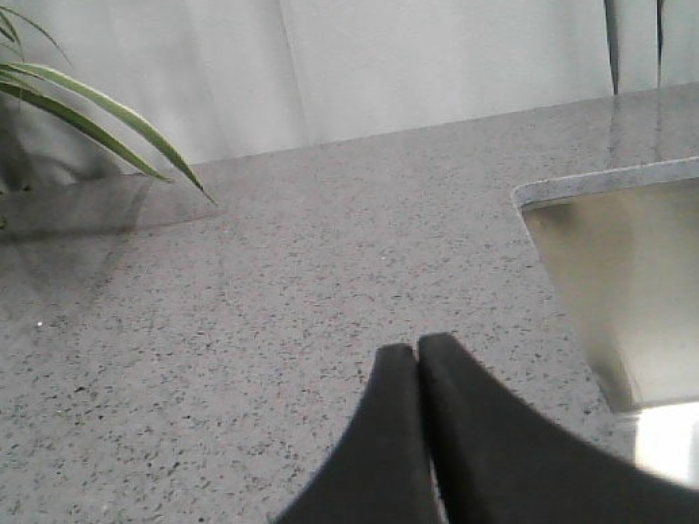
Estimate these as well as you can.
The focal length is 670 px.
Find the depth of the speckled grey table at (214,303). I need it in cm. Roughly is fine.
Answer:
~38 cm
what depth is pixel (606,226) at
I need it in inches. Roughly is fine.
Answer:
~18 in
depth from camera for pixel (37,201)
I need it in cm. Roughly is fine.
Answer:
~62 cm
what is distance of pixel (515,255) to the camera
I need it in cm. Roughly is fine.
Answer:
~36 cm
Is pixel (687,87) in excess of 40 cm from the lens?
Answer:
yes
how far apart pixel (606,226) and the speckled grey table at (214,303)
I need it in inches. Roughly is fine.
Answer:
~10 in
